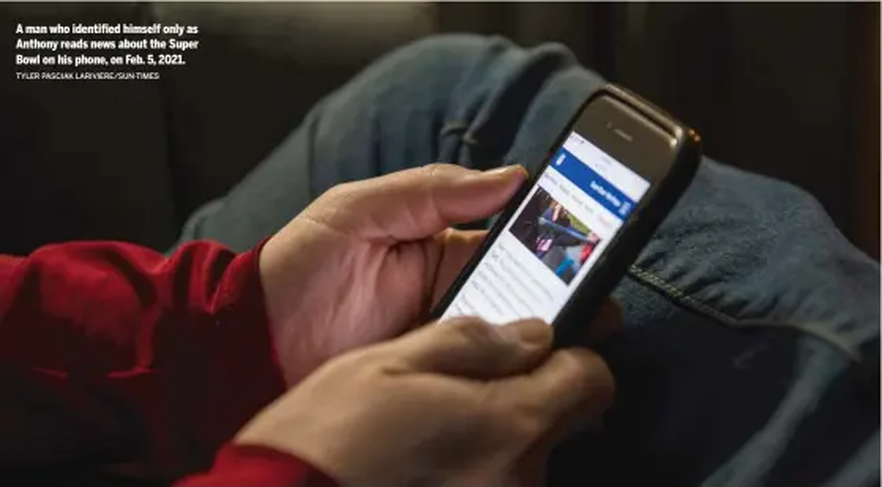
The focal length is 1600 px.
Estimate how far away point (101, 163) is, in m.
0.856
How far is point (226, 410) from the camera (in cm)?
70.1
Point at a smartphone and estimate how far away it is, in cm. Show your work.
Location: (578, 218)
Opposite edges: (489, 322), (666, 114)
Size in pixels = √((666 − 489)² + (322 − 114)²) = 273 px
Real size ≈ 11.0 cm
Depth = focal length × real size / size in pixels = 1600 × 11.0 / 273 = 64.5 cm
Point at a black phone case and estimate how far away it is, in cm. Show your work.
Location: (624, 238)
Opposite edges: (437, 317), (683, 125)
Size in pixels = √((683 − 437)² + (317 − 125)²) = 312 px
Real size ≈ 12.1 cm
Depth = focal length × real size / size in pixels = 1600 × 12.1 / 312 = 62.1 cm
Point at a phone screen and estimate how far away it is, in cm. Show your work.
Location: (553, 237)
Opposite edges: (483, 319), (617, 161)
Size in pixels = √((617 − 483)² + (319 − 161)²) = 207 px
Real size ≈ 8.5 cm
Depth = focal length × real size / size in pixels = 1600 × 8.5 / 207 = 65.7 cm
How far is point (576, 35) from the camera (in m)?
0.943
